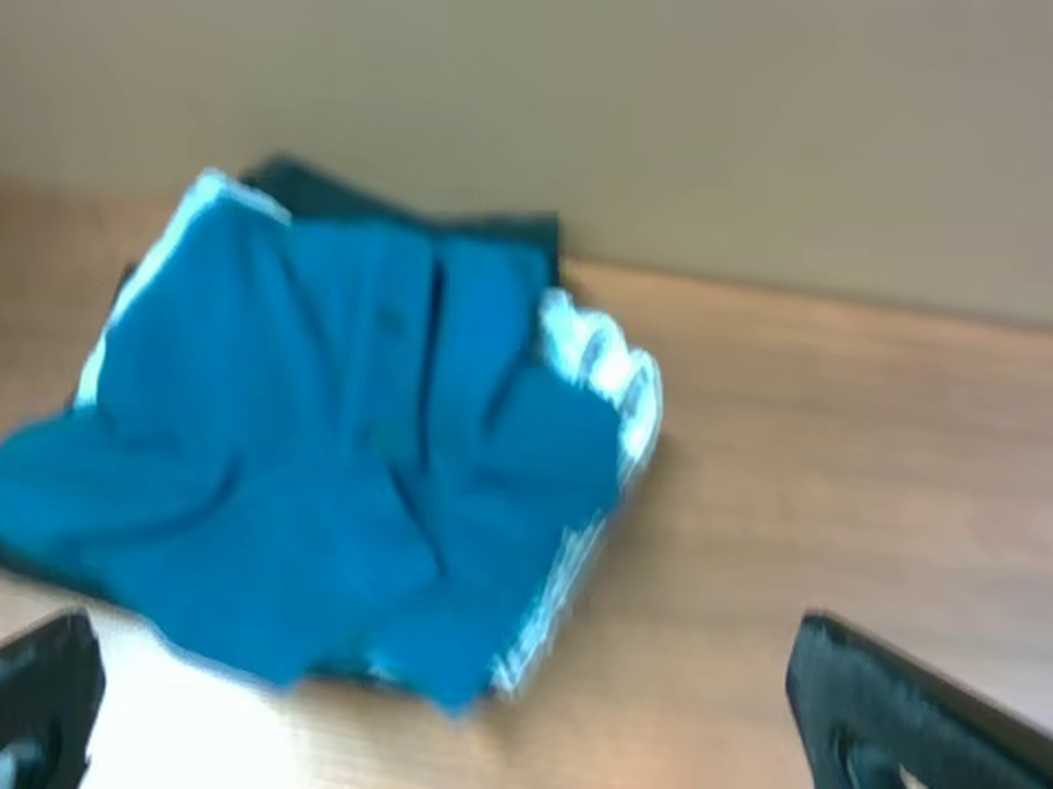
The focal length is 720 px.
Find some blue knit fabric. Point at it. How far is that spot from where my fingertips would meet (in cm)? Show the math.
Where the fingertips would meet: pixel (443, 648), depth ≈ 9.5 cm
Blue knit fabric: pixel (310, 489), depth ≈ 28.5 cm
Ahead = object depth - fingertip depth = 28.5 - 9.5 = 19.0 cm
Right of the fingertips ≈ -5.5 cm
Down from the fingertips ≈ 0.3 cm
Straight-line distance = √(ahead² + right² + down²) = √(19.0² + (-5.5)² + 0.3²) = 19.8 cm
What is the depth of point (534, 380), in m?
0.313
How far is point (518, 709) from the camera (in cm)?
34.6
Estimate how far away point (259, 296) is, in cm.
31.9
